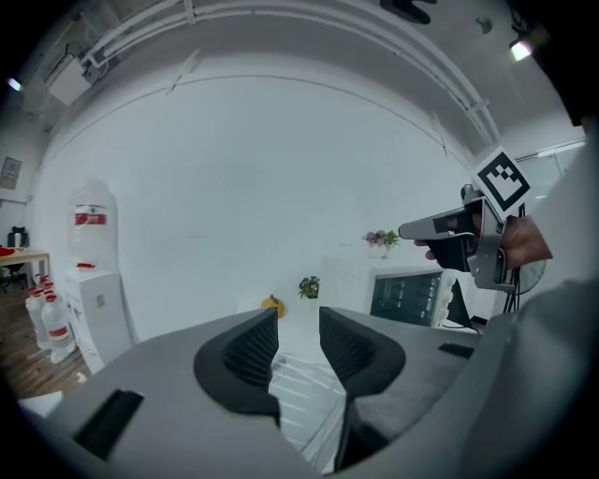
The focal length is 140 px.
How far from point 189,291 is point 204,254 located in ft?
0.66

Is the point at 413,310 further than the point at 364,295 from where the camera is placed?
Yes

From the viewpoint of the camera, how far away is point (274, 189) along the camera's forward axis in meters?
0.64

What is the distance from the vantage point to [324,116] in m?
0.71

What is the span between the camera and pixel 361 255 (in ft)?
2.35

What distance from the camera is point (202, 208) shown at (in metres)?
0.58

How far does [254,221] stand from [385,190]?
78.4cm

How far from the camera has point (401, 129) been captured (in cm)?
84.5

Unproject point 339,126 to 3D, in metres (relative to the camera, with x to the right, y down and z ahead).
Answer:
(0.255, -0.703, 0.724)

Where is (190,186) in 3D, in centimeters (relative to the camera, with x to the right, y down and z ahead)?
(-52.3, -25.6, 56.4)

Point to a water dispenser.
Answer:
[94,280]

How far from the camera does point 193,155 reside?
564mm

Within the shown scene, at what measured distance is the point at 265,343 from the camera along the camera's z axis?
87mm

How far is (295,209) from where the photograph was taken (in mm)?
655

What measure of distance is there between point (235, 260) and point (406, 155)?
1.36 metres

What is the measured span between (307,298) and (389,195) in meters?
0.78

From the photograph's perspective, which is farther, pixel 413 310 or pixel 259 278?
pixel 259 278

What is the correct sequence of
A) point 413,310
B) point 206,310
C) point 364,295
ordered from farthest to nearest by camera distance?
point 206,310, point 413,310, point 364,295
